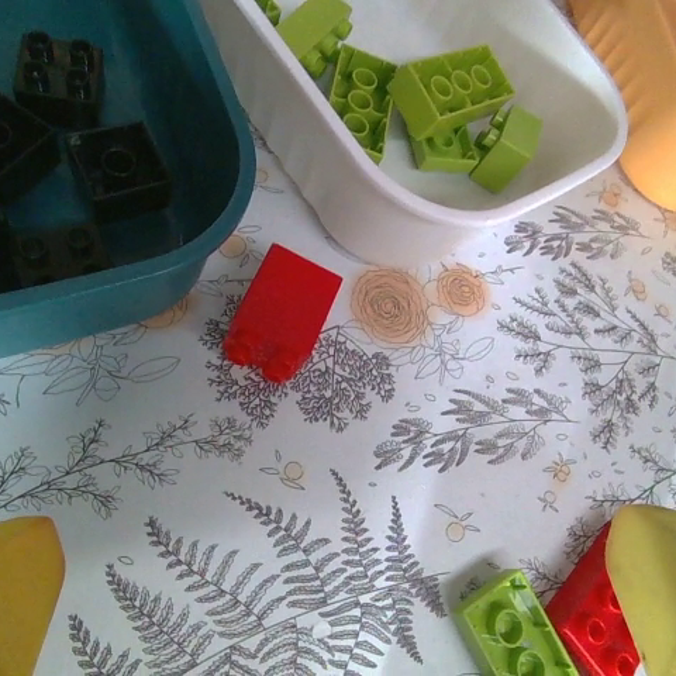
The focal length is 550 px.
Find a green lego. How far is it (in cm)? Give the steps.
Pixel: (441, 92)
Endpoints: (438, 57), (464, 122)
Apparent span = √((464 - 438)² + (122 - 57)²) = 70 px
Actual span ≈ 3.5 cm
Distance = focal length · actual span / apparent span = 550 · 3.5 / 70 = 27.5 cm
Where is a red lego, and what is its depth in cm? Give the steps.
Pixel: (282, 313)
Endpoints: (255, 367), (310, 262)
Apparent span = √((310 - 255)² + (367 - 262)²) = 119 px
Actual span ≈ 4.7 cm
Distance = focal length · actual span / apparent span = 550 · 4.7 / 119 = 21.7 cm
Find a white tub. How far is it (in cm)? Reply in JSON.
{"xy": [397, 214], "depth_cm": 21.1}
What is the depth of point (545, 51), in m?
0.285
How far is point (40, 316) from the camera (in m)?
0.159
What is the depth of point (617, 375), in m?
0.287
